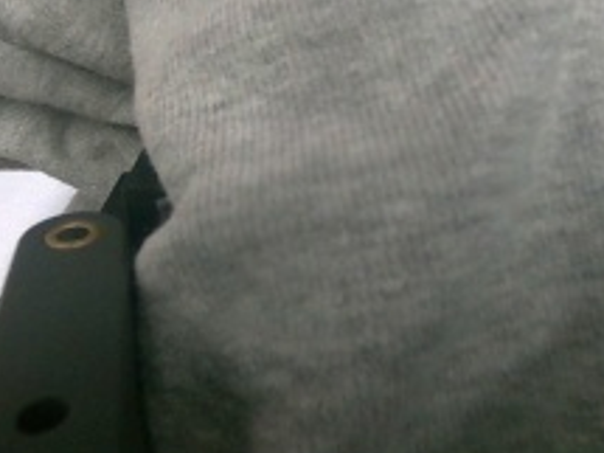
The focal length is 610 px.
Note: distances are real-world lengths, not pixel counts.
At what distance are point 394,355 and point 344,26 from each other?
0.117 feet

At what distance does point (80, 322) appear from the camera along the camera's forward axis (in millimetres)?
65

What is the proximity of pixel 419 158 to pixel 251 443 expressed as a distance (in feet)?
0.12

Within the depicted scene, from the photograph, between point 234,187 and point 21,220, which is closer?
point 234,187

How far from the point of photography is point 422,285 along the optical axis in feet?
0.21

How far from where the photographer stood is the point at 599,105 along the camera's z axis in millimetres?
68

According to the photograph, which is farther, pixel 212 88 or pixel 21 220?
pixel 21 220

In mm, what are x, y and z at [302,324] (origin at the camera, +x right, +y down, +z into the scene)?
(0, 10, 65)

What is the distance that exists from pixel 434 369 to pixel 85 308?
0.04m

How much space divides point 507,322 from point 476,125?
0.071ft

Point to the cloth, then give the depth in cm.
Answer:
(375, 212), 6.3 cm

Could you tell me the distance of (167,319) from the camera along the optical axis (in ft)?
0.23

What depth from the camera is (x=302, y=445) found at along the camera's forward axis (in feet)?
0.22

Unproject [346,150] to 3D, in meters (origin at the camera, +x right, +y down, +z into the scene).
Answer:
(0.005, -0.008, 0.064)

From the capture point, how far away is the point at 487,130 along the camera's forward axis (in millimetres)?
64

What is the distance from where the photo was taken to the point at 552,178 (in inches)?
2.66

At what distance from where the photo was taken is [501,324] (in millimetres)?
66
